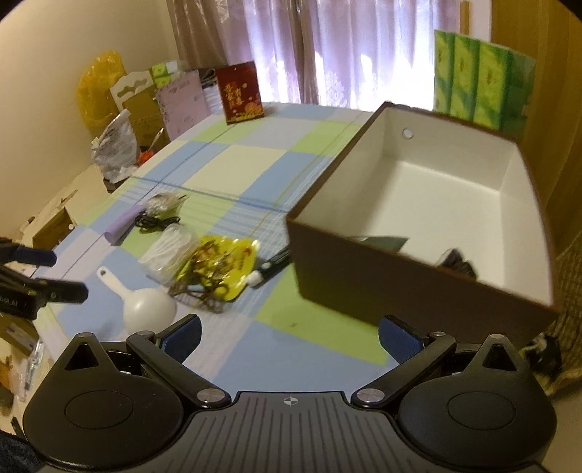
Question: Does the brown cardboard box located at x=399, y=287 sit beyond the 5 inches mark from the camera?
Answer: yes

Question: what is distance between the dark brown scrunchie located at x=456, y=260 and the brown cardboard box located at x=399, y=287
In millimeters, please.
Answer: 116 millimeters

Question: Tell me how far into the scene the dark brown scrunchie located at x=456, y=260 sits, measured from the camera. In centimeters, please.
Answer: 26.3 centimeters

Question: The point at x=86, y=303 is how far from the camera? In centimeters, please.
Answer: 32.7 centimeters

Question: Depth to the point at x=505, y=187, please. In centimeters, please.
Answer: 35.2 centimeters

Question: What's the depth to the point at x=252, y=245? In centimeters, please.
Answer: 32.8 centimeters

